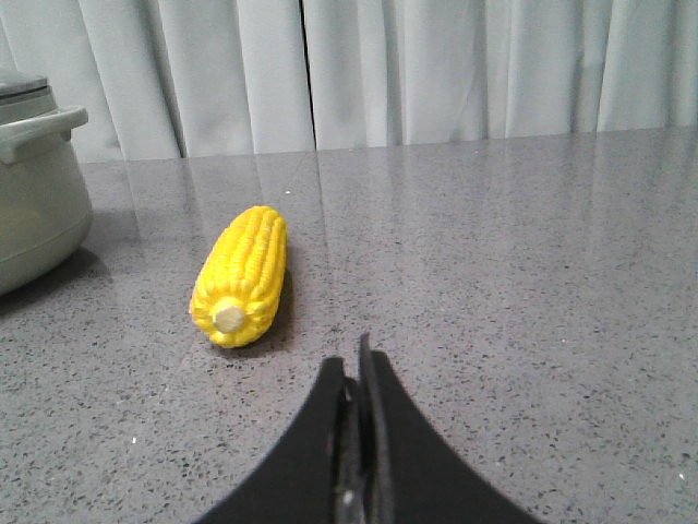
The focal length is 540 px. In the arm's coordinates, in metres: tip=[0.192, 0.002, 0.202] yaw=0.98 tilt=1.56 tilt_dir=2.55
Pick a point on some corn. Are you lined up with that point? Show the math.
Corn: at (236, 294)
Going straight down, the gripper lands: below the image
Gap right in the image ~ -0.067 m
Gap up in the image ~ 0.160 m
Image right, in the arm's axes = (cos(yaw), sin(yaw)) = (cos(0.98), sin(0.98)) = (0.557, 0.830)
Image up, in the arm's axes = (-sin(yaw), cos(yaw)) = (-0.830, 0.557)
Move = gap right * image right + gap up * image up = -0.067 * (0.557, 0.830) + 0.160 * (-0.830, 0.557) = (-0.170, 0.034) m
Goal = tip + move = (0.192, 0.002) + (-0.170, 0.034) = (0.022, 0.036) m
Length of the move = sqrt((-0.170)**2 + 0.034**2) = 0.173 m
Lined up (within 0.02 m)? 0.173 >= 0.02, so no
